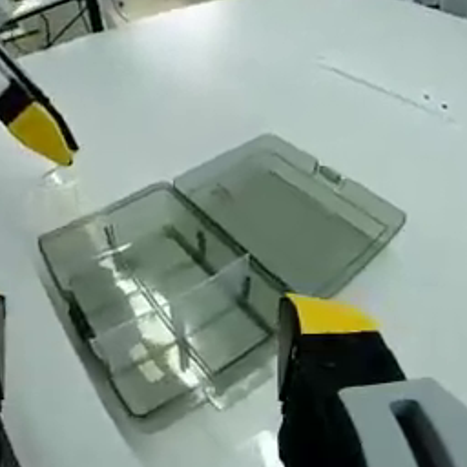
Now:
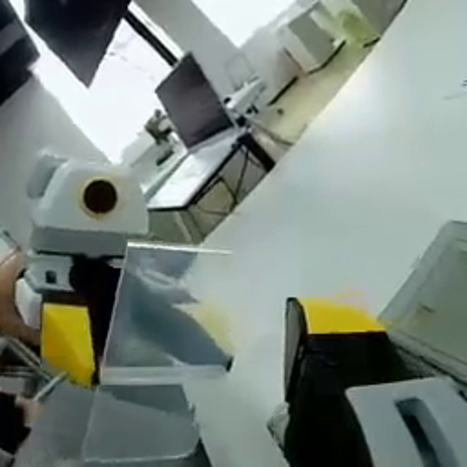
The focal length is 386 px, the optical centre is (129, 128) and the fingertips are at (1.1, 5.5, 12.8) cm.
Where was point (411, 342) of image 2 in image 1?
[208, 212]
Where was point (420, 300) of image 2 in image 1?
[220, 182]
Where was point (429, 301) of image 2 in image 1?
[229, 187]
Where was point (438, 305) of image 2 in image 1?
[236, 195]
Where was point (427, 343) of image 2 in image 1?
[221, 222]
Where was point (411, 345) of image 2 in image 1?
[208, 214]
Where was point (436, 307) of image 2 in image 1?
[234, 195]
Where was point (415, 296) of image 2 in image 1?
[216, 177]
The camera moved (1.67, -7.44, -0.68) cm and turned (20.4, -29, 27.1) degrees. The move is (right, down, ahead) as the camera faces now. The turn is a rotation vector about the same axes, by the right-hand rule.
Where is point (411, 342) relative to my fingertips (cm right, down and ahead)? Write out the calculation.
Same point in image 1: (208, 212)
Lens distortion: too large to triangulate
Depth ~ 19.7 cm
Right of the camera ~ 21.1 cm
Down from the camera ~ 16.0 cm
Offset = (right, down, depth) - fingertips = (21.1, 16.0, 19.7) - (1.1, 5.5, 12.8) = (20.0, 10.5, 6.9) cm
If I closed now, would that point be between the fingertips? no
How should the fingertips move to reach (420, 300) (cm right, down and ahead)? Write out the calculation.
Same point in image 1: (220, 182)
Lens distortion: too large to triangulate
Depth ~ 22.5 cm
Right of the camera ~ 23.8 cm
Down from the camera ~ 14.1 cm
Offset = (right, down, depth) - fingertips = (23.8, 14.1, 22.5) - (1.1, 5.5, 12.8) = (22.7, 8.6, 9.7) cm
If I closed now, would that point be between the fingertips? no
